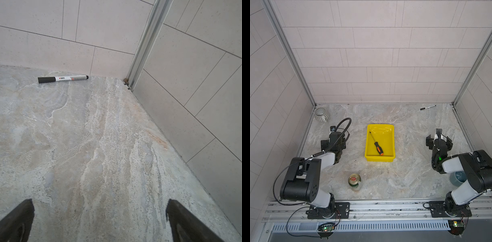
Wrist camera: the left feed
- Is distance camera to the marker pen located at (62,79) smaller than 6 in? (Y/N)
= N.
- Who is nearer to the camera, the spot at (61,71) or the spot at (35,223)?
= spot at (35,223)
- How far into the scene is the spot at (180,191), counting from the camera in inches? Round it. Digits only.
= 9
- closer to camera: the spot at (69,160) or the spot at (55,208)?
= spot at (55,208)
